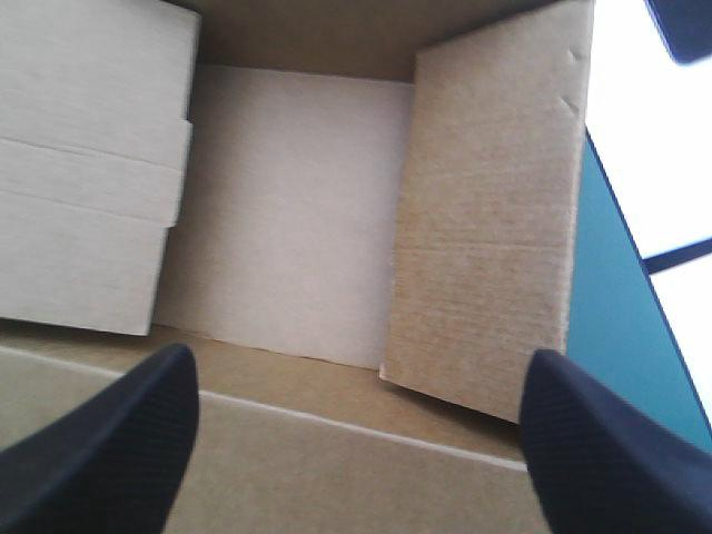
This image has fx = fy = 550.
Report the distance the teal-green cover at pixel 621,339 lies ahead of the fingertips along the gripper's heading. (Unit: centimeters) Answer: Along where the gripper points, the separation between its tips and the teal-green cover at pixel 621,339 is 17.0 centimeters.
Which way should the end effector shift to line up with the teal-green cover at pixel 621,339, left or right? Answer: The lateral correction needed for the teal-green cover at pixel 621,339 is to the right.
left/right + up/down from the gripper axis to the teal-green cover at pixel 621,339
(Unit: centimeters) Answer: To line the gripper up with the teal-green cover at pixel 621,339 in its own frame, it should move 14.8 centimeters to the right and 8.9 centimeters down.
